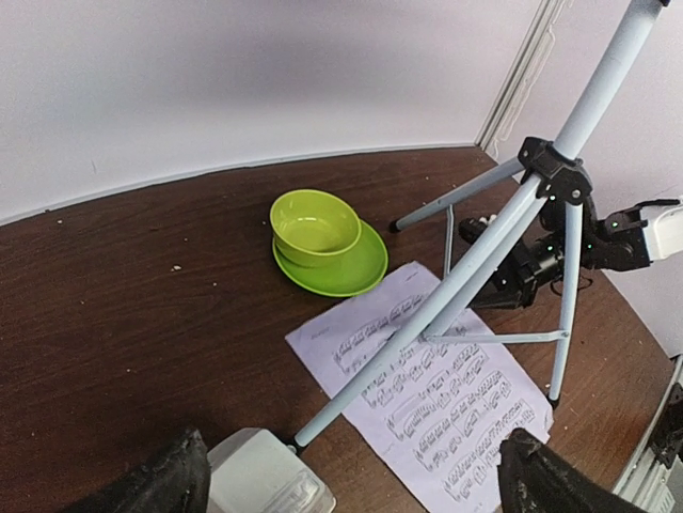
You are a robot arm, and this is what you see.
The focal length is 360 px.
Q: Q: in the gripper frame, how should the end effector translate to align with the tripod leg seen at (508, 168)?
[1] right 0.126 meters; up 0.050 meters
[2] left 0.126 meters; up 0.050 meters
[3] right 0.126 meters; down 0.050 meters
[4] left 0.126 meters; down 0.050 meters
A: [1] right 0.126 meters; up 0.050 meters
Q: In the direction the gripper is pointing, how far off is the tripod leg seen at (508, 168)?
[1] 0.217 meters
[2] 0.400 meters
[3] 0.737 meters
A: [1] 0.217 meters
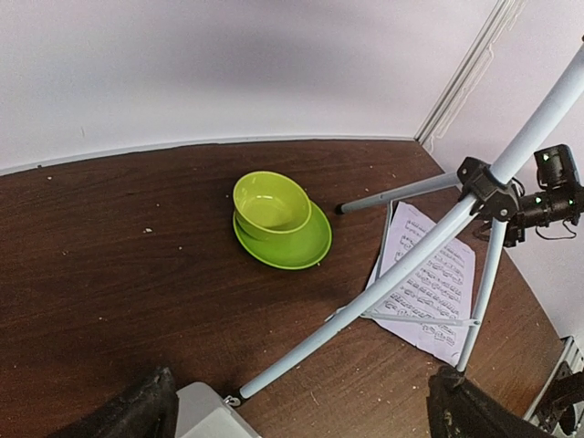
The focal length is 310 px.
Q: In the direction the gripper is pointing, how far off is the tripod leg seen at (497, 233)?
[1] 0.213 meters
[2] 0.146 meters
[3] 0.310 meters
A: [2] 0.146 meters
